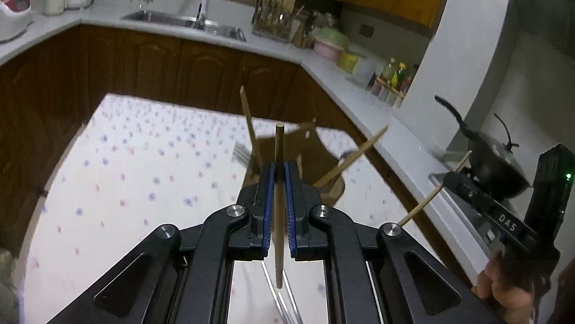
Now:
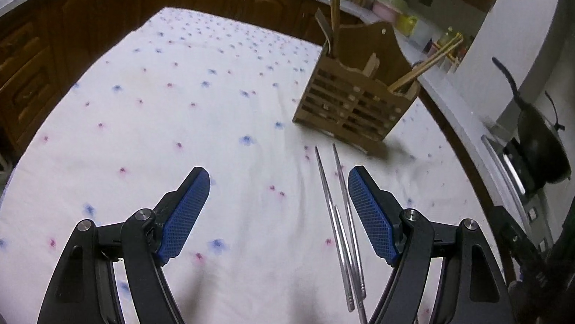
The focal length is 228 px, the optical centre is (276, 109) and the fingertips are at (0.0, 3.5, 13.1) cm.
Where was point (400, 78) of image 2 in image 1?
[326, 175]
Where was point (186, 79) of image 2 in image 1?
[133, 194]
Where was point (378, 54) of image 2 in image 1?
[303, 155]
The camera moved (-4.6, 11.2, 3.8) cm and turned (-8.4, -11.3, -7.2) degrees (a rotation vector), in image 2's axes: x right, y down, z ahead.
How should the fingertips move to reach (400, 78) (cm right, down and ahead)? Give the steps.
Match in image 1: (326, 175)
Lens distortion: too large to triangulate
Depth by eye ≈ 29.6 cm
Right of the camera ≈ 18.2 cm
Down from the camera ≈ -4.5 cm
Offset = (right, down, depth) − fingertips = (18.2, -4.5, 29.6) − (0.0, 3.5, 13.1) = (18.2, -8.0, 16.5) cm
Between the fingers? no
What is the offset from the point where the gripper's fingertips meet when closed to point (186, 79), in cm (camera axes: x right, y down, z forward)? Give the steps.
Match in image 1: (133, 194)
Lens distortion: too large to triangulate
Depth by eye ≈ 32.9 cm
Right of the camera ≈ -13.9 cm
Down from the camera ≈ -4.6 cm
Offset = (right, down, depth) − fingertips = (-13.9, -4.6, 32.9) − (0.0, 3.5, 13.1) = (-13.9, -8.1, 19.8) cm
Between the fingers? no
